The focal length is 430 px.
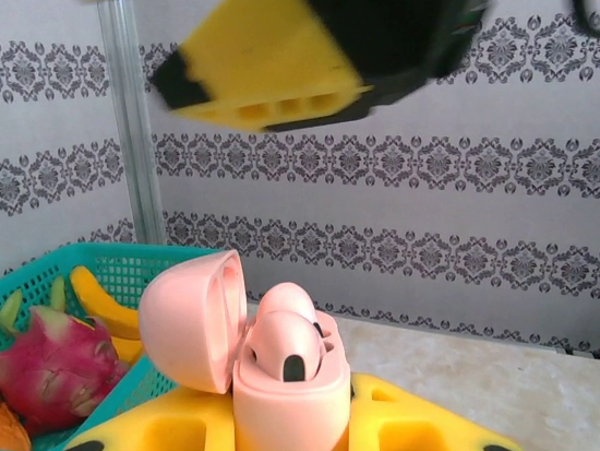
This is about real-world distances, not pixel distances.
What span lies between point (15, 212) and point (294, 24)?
0.547 metres

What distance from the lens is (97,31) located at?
25.06 inches

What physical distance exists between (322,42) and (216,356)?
9.5 centimetres

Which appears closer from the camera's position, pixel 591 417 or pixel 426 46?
pixel 426 46

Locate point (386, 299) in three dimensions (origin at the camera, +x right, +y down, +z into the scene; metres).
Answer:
(0.132, 0.114, 0.657)

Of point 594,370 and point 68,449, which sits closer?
point 68,449

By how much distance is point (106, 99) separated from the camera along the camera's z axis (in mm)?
662

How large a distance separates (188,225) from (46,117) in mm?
269

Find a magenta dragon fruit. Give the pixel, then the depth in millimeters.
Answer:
(40, 365), 368 millimeters

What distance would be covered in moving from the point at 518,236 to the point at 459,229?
0.239 feet

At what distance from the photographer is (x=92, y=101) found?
63.7 centimetres

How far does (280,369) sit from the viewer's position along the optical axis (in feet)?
0.229

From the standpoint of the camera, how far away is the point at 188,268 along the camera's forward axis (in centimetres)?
8.1

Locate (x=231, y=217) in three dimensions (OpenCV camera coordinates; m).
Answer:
(-0.113, -0.012, 0.707)

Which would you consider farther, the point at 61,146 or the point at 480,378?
the point at 61,146

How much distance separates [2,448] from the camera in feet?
1.050

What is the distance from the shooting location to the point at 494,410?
0.425 meters

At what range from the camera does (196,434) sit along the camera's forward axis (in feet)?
0.227

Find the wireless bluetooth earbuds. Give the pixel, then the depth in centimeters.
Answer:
(283, 346), 7.1 centimeters

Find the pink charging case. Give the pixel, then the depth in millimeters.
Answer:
[288, 413], 67 millimeters
